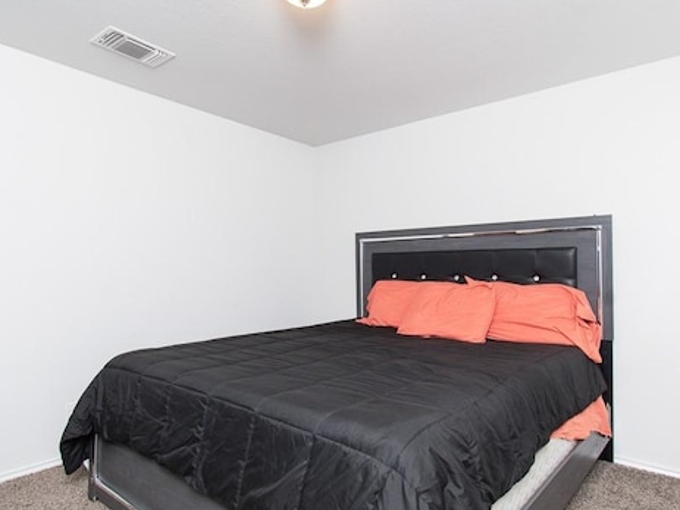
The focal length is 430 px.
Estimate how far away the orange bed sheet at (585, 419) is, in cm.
211.3
